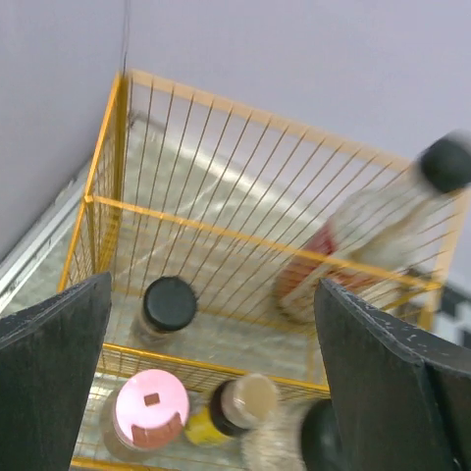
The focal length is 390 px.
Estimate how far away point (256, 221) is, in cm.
50.3
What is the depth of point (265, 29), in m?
0.375
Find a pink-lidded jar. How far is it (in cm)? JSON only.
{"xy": [144, 414], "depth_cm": 24.1}
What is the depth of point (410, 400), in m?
0.071
